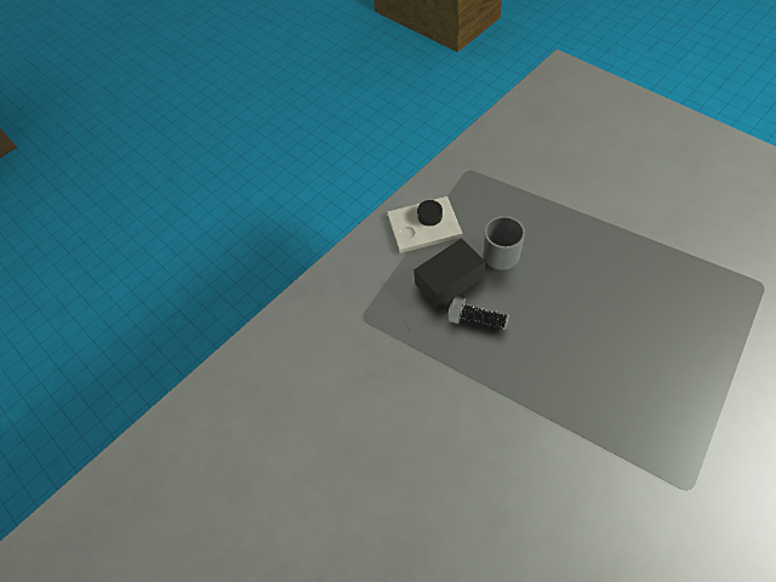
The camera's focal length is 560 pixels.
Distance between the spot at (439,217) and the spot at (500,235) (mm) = 81
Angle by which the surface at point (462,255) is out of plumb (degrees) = 90
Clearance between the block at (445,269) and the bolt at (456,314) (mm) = 8
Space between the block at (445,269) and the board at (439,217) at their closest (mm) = 24
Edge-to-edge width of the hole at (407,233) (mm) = 21
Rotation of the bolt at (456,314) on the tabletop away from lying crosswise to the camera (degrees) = 19
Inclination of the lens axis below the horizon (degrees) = 59
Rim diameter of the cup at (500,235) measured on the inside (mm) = 43
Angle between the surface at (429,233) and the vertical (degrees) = 90
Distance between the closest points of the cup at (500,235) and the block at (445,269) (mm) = 15
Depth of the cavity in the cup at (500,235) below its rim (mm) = 46
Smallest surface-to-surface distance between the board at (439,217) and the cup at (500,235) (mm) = 34
